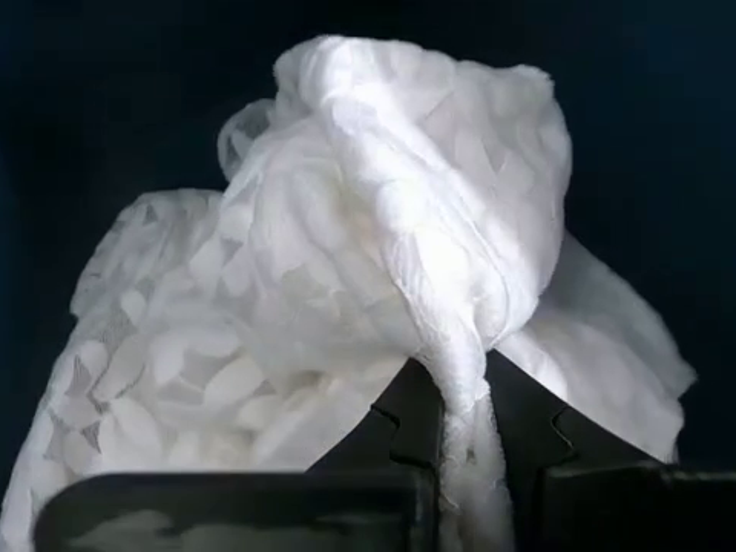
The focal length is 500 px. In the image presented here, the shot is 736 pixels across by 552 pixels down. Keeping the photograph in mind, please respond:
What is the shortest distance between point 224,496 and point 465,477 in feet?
0.168

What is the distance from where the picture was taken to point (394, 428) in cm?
6.6

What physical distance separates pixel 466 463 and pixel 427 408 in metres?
0.013

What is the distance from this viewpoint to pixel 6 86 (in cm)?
22.7

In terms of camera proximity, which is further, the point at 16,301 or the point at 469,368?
the point at 16,301

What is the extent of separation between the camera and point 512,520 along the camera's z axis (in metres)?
0.068

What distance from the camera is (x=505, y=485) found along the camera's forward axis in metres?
0.070

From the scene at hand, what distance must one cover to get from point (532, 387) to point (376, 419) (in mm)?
27

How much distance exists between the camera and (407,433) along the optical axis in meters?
0.065

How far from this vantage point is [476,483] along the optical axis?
0.075 metres

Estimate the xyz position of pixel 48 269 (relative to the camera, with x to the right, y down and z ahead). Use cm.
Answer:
(-14.5, -0.3, 23.7)

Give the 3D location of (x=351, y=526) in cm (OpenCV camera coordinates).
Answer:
(-0.1, 1.8, 3.5)

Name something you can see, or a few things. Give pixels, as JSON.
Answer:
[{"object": "white lace fabric", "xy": [370, 262]}]

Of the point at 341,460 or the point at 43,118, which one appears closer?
the point at 341,460

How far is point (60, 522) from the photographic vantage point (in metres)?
0.036

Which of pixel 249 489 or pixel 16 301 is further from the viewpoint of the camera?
pixel 16 301

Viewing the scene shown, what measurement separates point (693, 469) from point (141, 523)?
39mm

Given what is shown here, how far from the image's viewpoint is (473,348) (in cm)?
8.8
